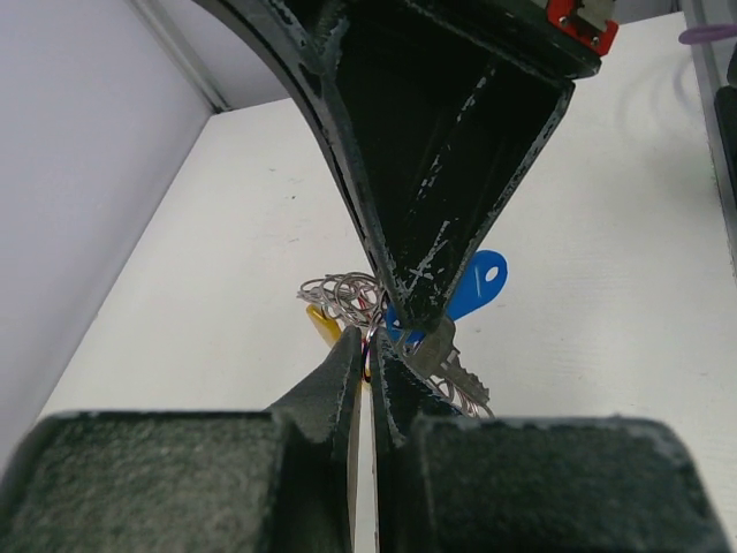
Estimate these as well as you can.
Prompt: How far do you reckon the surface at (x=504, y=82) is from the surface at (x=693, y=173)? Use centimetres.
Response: 37.1 cm

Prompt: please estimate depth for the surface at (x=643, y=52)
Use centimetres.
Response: 48.4 cm

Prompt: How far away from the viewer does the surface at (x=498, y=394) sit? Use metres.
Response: 0.352 m

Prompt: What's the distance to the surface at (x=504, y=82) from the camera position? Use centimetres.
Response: 11.4 cm

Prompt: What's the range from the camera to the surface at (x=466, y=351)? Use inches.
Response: 15.0 in

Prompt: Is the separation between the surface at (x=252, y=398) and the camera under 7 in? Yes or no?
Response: no

